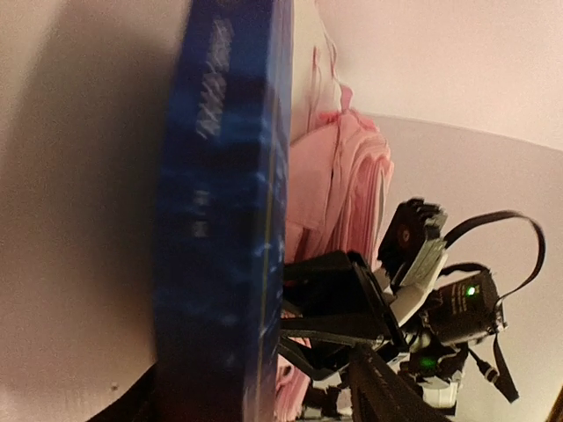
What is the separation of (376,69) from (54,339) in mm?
685

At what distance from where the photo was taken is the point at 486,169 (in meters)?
0.747

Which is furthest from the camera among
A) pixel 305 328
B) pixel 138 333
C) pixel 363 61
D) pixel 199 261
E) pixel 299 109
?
pixel 363 61

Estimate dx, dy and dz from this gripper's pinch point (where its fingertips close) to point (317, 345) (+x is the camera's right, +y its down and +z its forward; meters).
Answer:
(0.030, 0.048, 0.103)

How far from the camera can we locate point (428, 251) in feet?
0.560

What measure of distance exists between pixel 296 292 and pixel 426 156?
0.758 metres

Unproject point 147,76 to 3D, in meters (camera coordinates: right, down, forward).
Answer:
(-0.055, -0.057, 0.115)

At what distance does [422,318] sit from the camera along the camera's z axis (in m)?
0.234

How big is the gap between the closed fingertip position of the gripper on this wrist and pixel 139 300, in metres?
0.077

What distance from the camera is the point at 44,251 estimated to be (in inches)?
3.18

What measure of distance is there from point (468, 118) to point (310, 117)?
1.967 feet

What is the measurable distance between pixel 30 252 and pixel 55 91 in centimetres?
5.4

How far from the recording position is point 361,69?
0.607 metres

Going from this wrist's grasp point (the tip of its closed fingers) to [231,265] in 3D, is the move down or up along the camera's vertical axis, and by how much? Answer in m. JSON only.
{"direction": "up", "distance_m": 0.040}

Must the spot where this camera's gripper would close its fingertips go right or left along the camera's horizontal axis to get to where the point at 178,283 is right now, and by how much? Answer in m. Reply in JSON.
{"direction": "left", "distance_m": 0.020}

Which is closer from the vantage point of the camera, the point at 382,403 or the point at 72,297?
the point at 382,403

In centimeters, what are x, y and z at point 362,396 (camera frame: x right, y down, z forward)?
(2.8, 6.0, 7.9)

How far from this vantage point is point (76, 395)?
9.1 centimetres

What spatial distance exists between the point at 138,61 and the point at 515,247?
0.999 m

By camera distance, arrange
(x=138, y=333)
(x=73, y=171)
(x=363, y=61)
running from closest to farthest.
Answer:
1. (x=73, y=171)
2. (x=138, y=333)
3. (x=363, y=61)

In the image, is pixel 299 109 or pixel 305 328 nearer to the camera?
pixel 305 328

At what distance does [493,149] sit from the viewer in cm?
74.2

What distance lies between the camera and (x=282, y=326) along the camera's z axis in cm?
17.0

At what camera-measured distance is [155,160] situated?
0.132 metres

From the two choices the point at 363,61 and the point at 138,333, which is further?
the point at 363,61

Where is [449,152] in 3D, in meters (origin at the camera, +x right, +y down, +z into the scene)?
(0.531, -0.160, 0.788)

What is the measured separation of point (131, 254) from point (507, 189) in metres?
0.977
